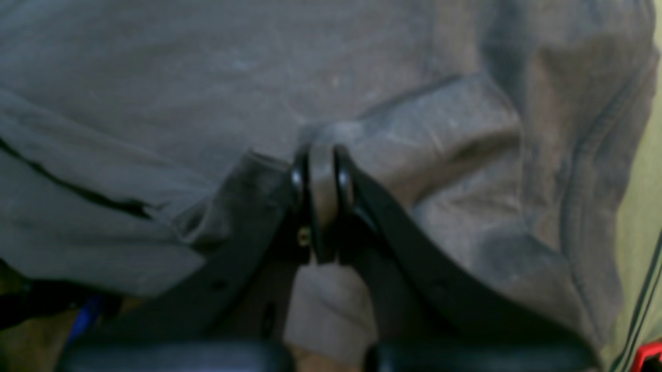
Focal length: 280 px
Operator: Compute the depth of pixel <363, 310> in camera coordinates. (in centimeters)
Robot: 16.5 cm
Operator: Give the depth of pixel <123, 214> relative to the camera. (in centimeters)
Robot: 15.9 cm
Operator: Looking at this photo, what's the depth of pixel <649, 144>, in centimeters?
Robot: 16.7 cm
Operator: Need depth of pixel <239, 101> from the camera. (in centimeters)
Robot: 16.4 cm
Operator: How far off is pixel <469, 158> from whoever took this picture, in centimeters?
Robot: 15.7 cm
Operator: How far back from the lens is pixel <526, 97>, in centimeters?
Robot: 16.5 cm
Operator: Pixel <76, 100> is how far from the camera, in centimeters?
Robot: 16.1 cm
